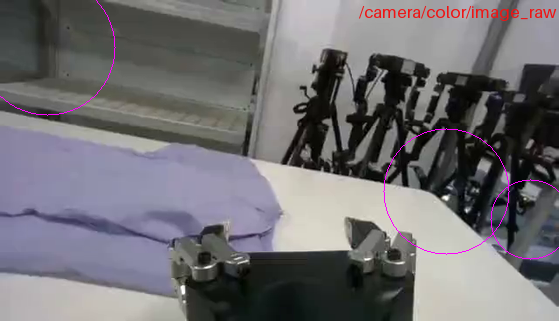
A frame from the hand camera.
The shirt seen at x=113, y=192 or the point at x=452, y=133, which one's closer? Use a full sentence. Looking at the point at x=452, y=133 and the shirt seen at x=113, y=192, what sits nearer the lens is the shirt seen at x=113, y=192.
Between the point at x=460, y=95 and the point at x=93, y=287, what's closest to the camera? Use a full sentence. Between the point at x=460, y=95 and the point at x=93, y=287, the one more in the foreground is the point at x=93, y=287.
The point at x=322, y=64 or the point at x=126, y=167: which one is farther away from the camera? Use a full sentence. From the camera's viewpoint, the farther of the point at x=322, y=64 and the point at x=126, y=167 is the point at x=322, y=64.
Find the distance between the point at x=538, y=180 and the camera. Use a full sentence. In camera coordinates, the point at x=538, y=180 has a depth of 1051mm.
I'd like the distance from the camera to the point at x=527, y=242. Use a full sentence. Seen from the camera, the point at x=527, y=242 lies at a depth of 1153mm.
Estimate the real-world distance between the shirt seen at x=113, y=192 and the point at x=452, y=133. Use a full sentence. From the shirt seen at x=113, y=192 to the point at x=452, y=133 it is 1159mm.
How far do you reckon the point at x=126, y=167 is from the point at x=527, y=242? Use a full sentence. Taking depth into account, the point at x=126, y=167 and the point at x=527, y=242 are 1453mm apart.
